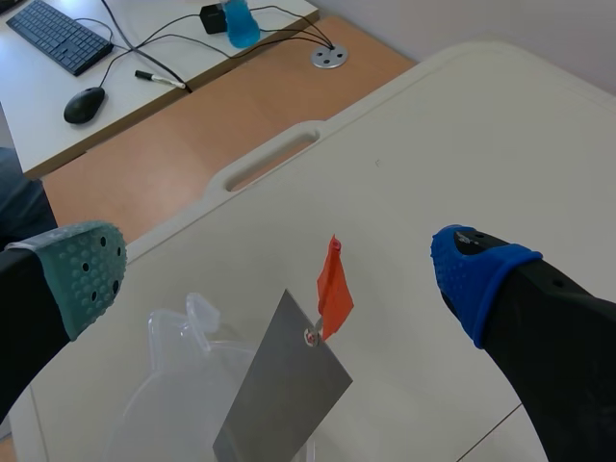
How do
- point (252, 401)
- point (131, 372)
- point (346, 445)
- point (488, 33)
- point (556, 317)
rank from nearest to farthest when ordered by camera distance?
point (556, 317) < point (252, 401) < point (346, 445) < point (131, 372) < point (488, 33)

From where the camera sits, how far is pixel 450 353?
24.3 cm

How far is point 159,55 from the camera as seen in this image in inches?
33.11

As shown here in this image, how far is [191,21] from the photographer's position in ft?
2.924

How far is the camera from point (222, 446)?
0.214m

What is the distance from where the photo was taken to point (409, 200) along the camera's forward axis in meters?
0.305

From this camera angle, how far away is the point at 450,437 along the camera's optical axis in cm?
22.0

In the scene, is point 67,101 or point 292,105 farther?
point 67,101

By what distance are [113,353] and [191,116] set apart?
1.840 ft

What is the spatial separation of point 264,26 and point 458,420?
855mm

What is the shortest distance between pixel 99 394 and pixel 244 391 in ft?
0.484

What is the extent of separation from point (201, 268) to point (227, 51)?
66.3 cm

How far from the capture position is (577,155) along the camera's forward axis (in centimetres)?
29.9

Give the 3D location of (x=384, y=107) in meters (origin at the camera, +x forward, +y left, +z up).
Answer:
(0.358, -0.067, 0.116)

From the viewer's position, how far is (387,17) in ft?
2.289

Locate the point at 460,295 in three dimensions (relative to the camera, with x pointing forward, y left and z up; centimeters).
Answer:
(10.1, -3.9, -1.8)
